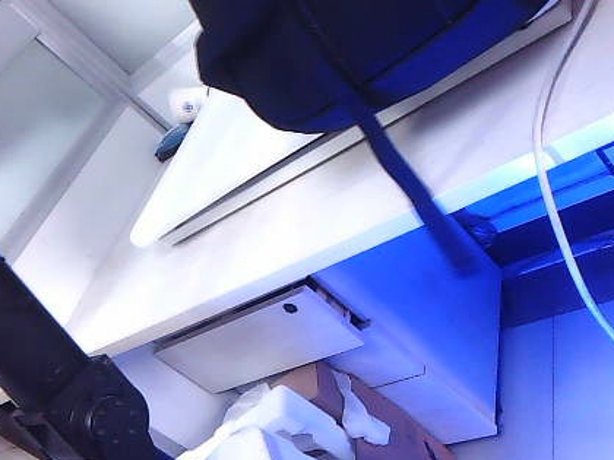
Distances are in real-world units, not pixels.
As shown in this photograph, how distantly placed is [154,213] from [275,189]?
25.4cm

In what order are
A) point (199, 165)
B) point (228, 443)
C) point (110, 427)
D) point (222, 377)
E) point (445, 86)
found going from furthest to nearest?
point (222, 377)
point (199, 165)
point (445, 86)
point (228, 443)
point (110, 427)

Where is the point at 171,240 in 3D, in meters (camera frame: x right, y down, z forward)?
(-0.208, 0.016, 1.040)

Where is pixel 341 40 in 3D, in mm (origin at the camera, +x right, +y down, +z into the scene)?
(31, -173, 604)

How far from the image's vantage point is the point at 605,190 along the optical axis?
1.379 m

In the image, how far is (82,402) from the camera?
48.8 centimetres

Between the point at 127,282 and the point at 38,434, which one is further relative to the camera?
the point at 127,282

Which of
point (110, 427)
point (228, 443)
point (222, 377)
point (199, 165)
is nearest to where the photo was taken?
point (110, 427)

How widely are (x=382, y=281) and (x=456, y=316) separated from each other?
250 mm

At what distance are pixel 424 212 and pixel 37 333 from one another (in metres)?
0.347

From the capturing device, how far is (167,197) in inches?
41.81

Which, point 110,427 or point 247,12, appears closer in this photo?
point 110,427

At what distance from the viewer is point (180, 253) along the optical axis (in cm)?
101.8

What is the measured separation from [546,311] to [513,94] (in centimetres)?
88.4

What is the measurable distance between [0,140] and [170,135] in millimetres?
322

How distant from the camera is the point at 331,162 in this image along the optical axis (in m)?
0.829

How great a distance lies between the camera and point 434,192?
63.0 centimetres

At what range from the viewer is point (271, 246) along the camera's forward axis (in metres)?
0.812

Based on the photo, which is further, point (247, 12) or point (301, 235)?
point (301, 235)

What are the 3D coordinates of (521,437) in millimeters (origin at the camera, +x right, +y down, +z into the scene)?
(408, 396, 1247)

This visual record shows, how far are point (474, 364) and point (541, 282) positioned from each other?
0.292 metres

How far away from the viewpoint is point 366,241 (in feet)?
2.265

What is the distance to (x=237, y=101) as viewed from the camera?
111.6 cm
